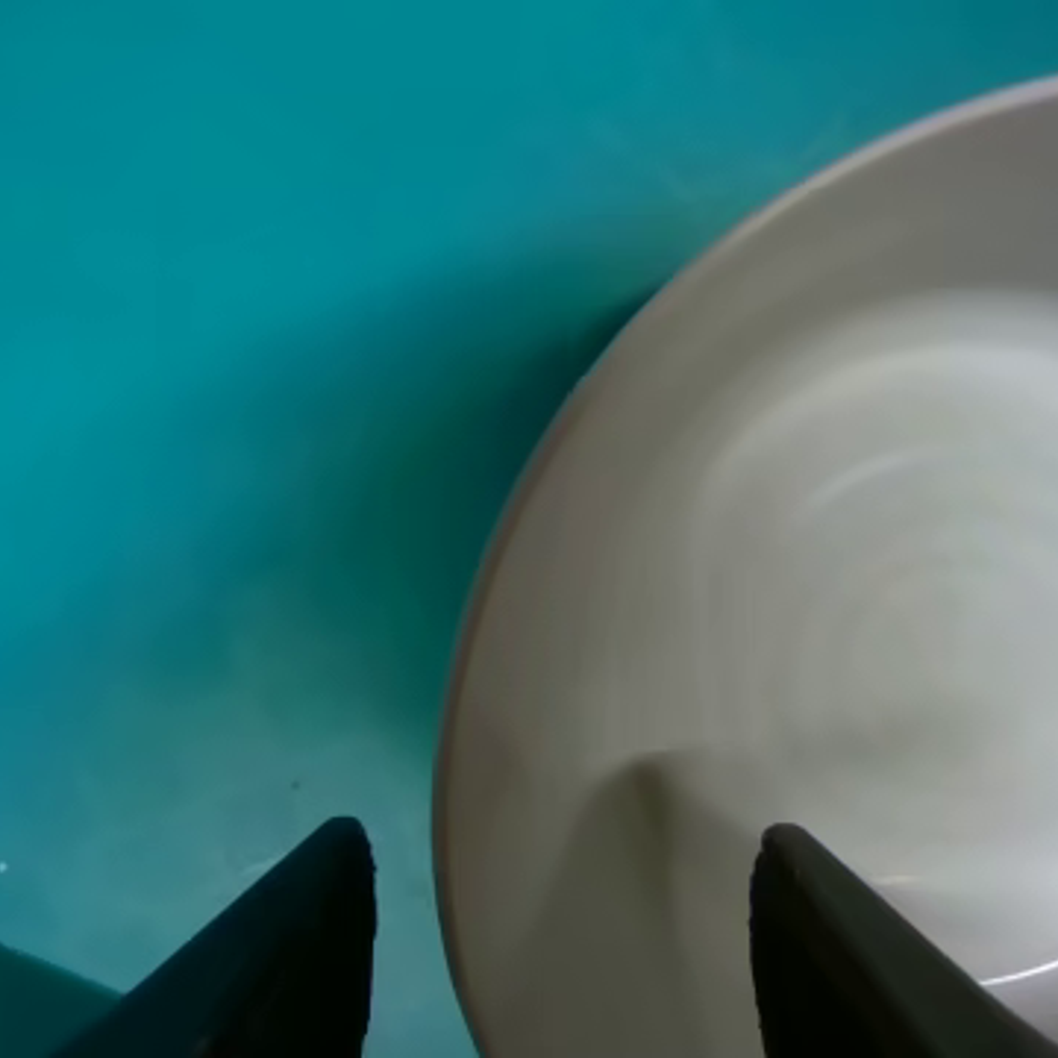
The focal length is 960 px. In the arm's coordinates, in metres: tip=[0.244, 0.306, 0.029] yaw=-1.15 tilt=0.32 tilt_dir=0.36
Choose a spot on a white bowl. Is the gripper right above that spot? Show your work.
White bowl: at (994, 571)
Where the gripper would land: (554, 755)
Error right in the picture ~ 0.055 m
Error up in the picture ~ 0.027 m
Picture right, in the arm's axes = (cos(yaw), sin(yaw)) = (cos(-1.15), sin(-1.15)) = (0.408, -0.913)
Picture up, in the arm's axes = (-sin(yaw), cos(yaw)) = (0.913, 0.408)
Move = error right * picture right + error up * picture up = 0.055 * (0.408, -0.913) + 0.027 * (0.913, 0.408) = (0.047, -0.039) m
Target = tip + move = (0.244, 0.306) + (0.047, -0.039) = (0.291, 0.267) m
Distance to move = sqrt(0.047**2 + (-0.039)**2) = 0.061 m
Lined up (within 0.02 m)? 0.061 >= 0.02, so no
